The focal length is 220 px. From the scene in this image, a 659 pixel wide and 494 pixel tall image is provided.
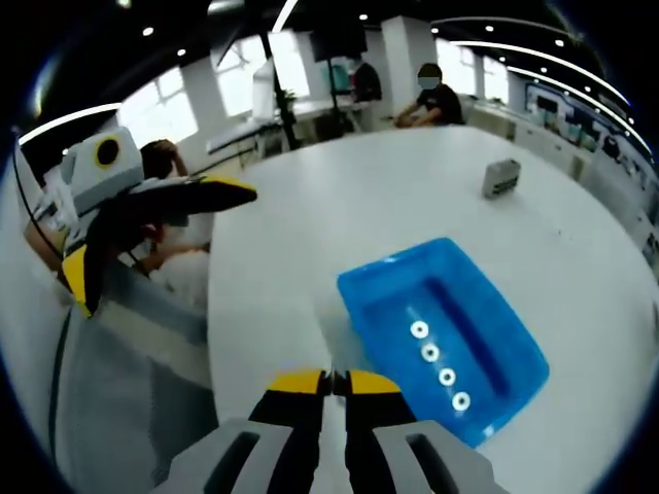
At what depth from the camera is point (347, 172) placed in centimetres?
45.1

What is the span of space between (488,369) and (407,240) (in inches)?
7.48

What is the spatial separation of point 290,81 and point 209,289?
405.5 centimetres

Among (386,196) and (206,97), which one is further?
(206,97)

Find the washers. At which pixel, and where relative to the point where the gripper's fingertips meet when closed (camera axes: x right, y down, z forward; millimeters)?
(446, 377), offset (94, 37, 26)

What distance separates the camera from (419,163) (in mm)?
454

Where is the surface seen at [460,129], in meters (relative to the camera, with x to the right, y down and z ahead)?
(0.573, -0.597, 0.721)

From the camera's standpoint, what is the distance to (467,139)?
601mm

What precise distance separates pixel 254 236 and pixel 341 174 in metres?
0.237

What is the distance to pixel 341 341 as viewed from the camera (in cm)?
19.8

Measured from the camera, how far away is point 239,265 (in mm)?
293

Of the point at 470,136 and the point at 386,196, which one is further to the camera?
the point at 470,136

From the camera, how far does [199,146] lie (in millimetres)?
2956

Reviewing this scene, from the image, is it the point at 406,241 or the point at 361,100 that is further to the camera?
the point at 361,100

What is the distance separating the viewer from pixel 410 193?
35.8 centimetres

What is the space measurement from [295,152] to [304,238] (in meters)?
0.451

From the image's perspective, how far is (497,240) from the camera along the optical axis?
0.834 ft

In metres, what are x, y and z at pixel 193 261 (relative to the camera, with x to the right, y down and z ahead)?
(-0.425, -0.002, 0.572)
